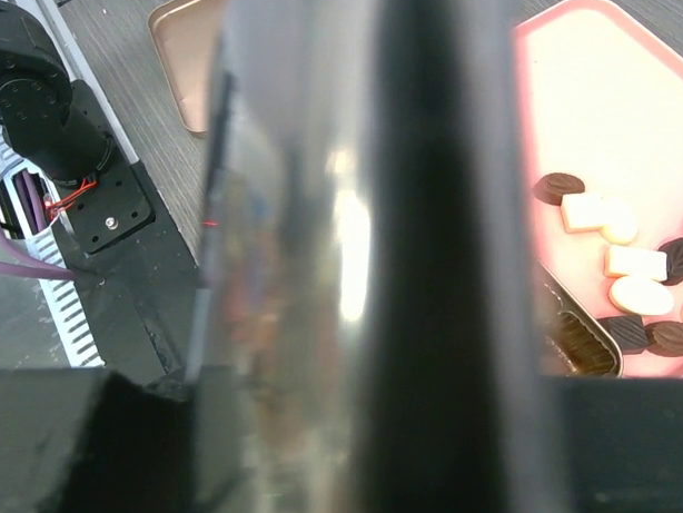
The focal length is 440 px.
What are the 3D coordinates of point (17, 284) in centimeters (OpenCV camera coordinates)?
(-29.0, 2.5, 38.4)

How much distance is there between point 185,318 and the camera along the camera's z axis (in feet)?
1.15

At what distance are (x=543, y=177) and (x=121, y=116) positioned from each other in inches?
15.89

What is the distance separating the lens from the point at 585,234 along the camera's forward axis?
1.085 feet

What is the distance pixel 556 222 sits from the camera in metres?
0.34

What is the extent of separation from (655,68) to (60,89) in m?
0.49

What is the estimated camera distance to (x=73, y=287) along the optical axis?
14.80 inches

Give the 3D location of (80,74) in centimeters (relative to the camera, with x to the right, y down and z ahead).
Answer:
(-28.3, -19.8, 46.8)

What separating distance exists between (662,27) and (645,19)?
0.02m

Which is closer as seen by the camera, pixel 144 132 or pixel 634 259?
pixel 634 259

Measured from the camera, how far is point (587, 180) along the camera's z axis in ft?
1.14

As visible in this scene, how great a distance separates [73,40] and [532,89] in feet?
1.62

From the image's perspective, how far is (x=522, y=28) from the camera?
40.3cm

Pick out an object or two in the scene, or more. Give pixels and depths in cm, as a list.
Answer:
- pink tray (605,115): 36.7 cm

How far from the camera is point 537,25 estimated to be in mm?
406

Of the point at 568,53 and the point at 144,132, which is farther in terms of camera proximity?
the point at 144,132

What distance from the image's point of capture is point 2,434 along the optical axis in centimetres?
3.2
